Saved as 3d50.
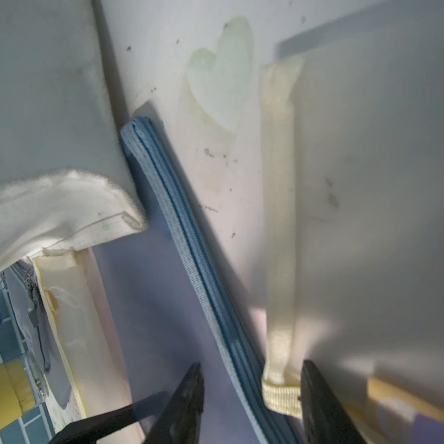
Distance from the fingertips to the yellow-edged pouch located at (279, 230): 5.3 cm.
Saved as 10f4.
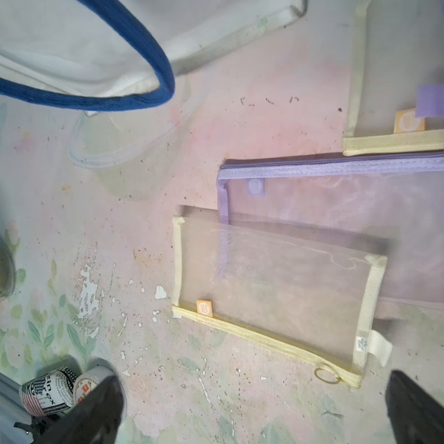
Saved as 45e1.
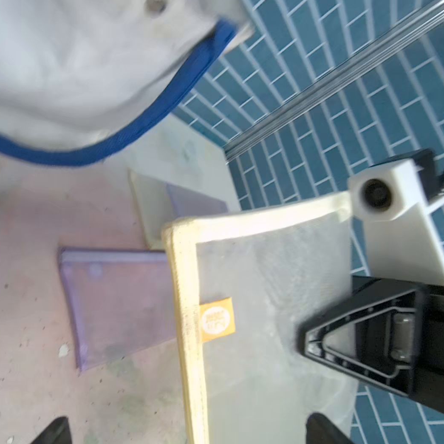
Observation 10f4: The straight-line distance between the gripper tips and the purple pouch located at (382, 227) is 19.1 cm.
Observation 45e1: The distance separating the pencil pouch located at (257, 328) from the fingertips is 7.0 cm.
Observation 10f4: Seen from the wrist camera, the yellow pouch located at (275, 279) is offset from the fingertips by 2.8 cm right.
